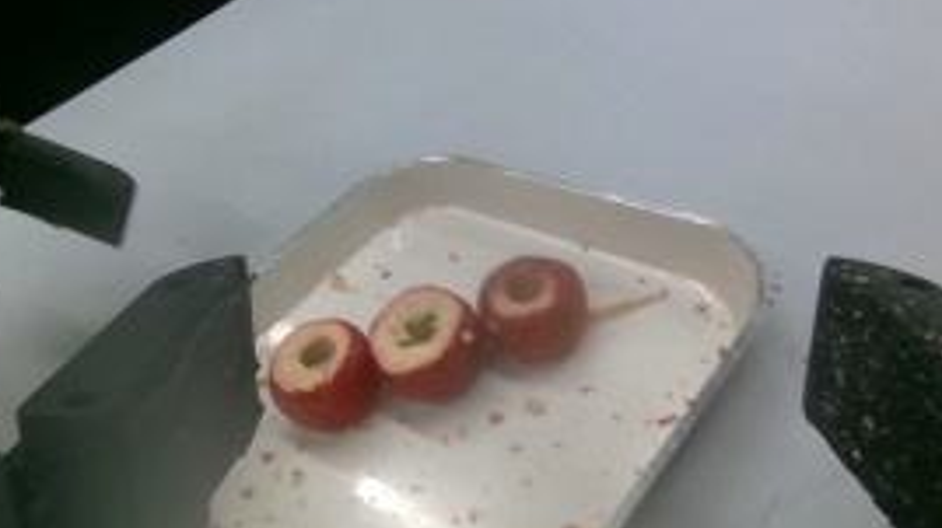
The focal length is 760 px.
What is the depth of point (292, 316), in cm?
25.7
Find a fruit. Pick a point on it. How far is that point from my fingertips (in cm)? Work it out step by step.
Where the fingertips would meet: at (521, 295), depth ≈ 11.2 cm
Fruit: at (421, 330), depth ≈ 20.4 cm
Ahead = object depth - fingertip depth = 20.4 - 11.2 = 9.2 cm
Right of the fingertips ≈ -1.9 cm
Down from the fingertips ≈ 1.5 cm
Total distance = √(ahead² + right² + down²) = √(9.2² + (-1.9)² + 1.5²) = 9.5 cm
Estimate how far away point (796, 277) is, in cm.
20.9
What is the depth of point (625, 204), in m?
0.225
